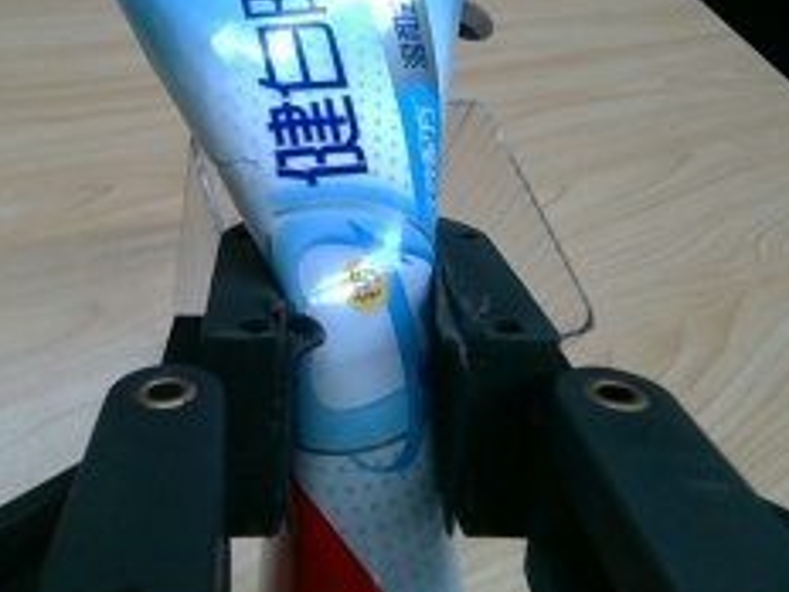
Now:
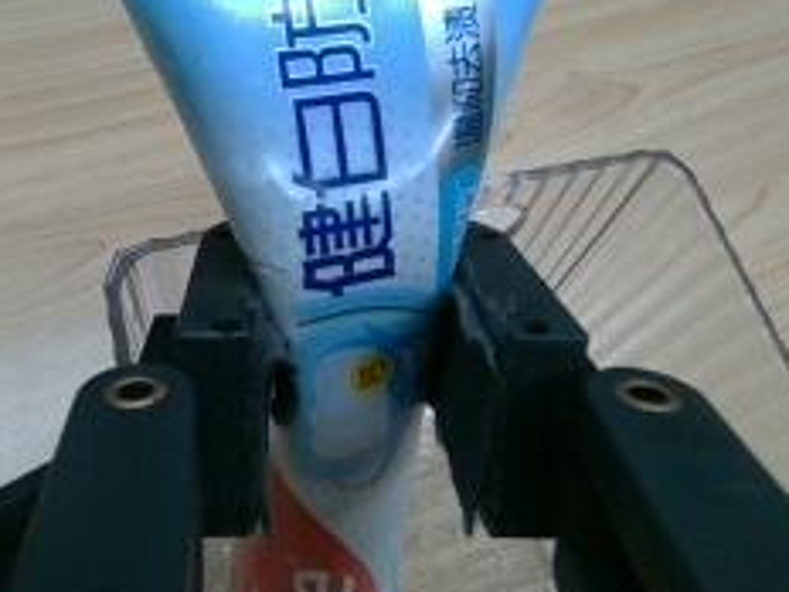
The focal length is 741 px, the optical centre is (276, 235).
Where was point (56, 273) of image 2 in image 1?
[79, 204]
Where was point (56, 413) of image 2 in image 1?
[83, 292]
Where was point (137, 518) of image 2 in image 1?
on the gripper
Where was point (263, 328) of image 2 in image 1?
on the gripper
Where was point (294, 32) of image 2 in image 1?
moved
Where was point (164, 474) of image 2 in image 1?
on the gripper
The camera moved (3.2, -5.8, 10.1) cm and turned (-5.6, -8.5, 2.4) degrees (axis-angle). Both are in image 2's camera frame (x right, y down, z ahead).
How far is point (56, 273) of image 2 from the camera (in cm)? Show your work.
Match in image 1: (79, 204)
Lens distortion: small
Without the rotation = (79, 204) rotated by (5.6, 8.5, -2.4) degrees = (189, 139)
Disparity in y = 139 - 273 = -134 px
Pixels from centre = 139 - 235 = -96 px
Depth = (focal length · move down - pixels from centre · move ahead) / disparity = (741 · (-5.8) - (-96) · 10.1) / (-134) = (-4297.8 - (-969.6)) / (-134) = -3328.2 / (-134) = 24.8 cm
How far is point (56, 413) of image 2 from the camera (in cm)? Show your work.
Match in image 1: (83, 292)
Lens distortion: small
Without the rotation = (83, 292) rotated by (5.6, 8.5, -2.4) degrees = (198, 224)
Disparity in y = 224 - 413 = -189 px
Pixels from centre = 224 - 235 = -11 px
Depth = (focal length · move down - pixels from centre · move ahead) / disparity = (741 · (-5.8) - (-11) · 10.1) / (-189) = (-4297.8 - (-111.1)) / (-189) = -4186.7 / (-189) = 22.2 cm
